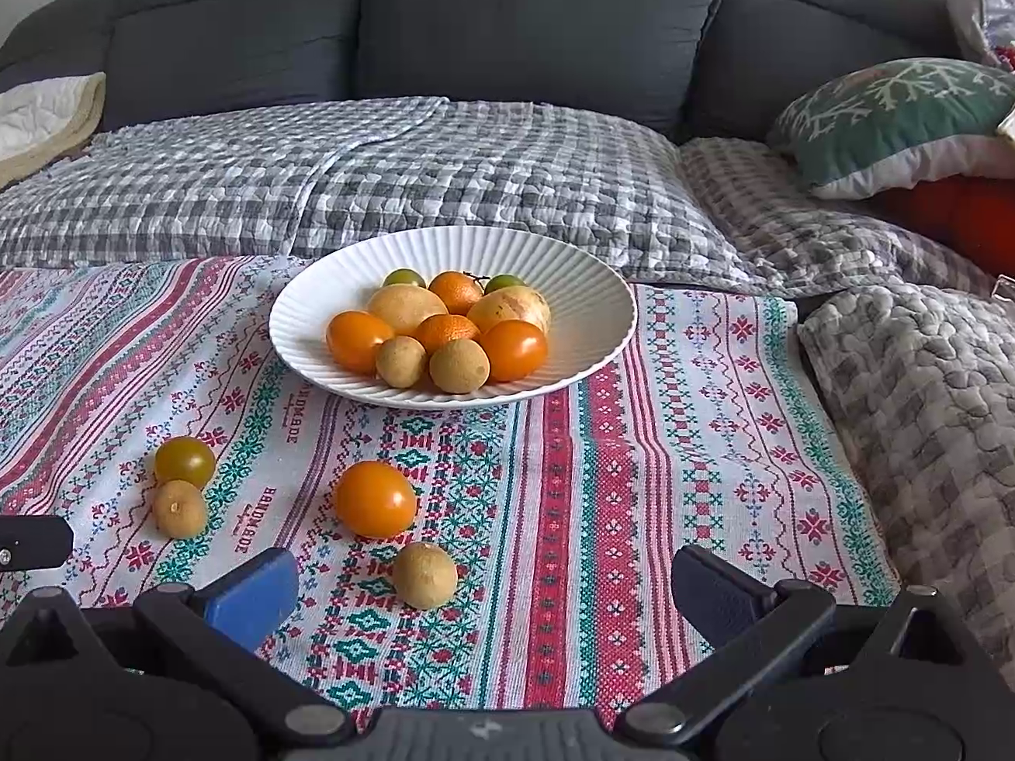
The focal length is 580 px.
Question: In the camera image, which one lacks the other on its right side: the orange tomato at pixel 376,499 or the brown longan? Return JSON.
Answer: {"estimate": "the orange tomato"}

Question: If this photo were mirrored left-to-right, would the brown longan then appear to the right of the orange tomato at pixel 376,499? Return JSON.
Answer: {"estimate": "yes"}

